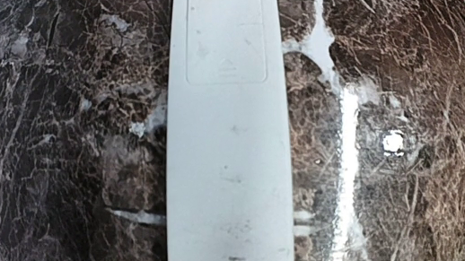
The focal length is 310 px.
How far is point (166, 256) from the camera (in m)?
0.099
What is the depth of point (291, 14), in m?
0.117
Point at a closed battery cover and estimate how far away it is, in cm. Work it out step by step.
Position in the image: (224, 21)
Endpoints: (166, 146), (289, 143)
Size in the image = √((289 − 166)² + (146 − 143)²) = 123 px
Real size ≈ 3.5 cm
Depth = focal length × real size ÷ size in the image = 310 × 3.5 ÷ 123 = 8.8 cm
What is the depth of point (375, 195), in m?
0.102
